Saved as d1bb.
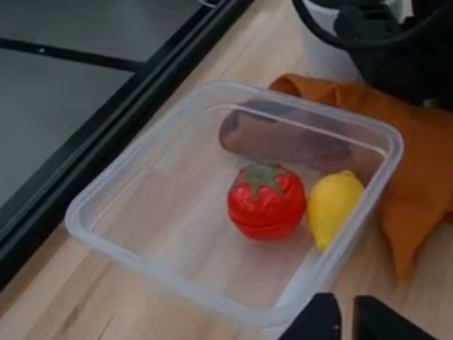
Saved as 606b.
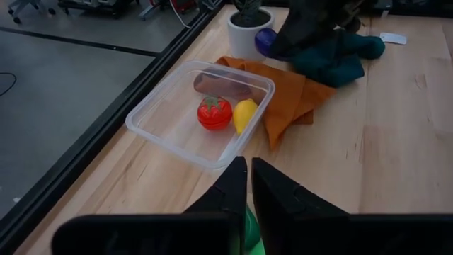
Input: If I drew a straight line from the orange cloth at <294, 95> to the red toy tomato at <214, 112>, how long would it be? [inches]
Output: Approximately 4.7 inches.
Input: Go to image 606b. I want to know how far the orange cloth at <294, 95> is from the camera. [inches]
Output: 13.3 inches.
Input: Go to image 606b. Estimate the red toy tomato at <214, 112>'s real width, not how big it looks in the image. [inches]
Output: I'd estimate 2.1 inches.
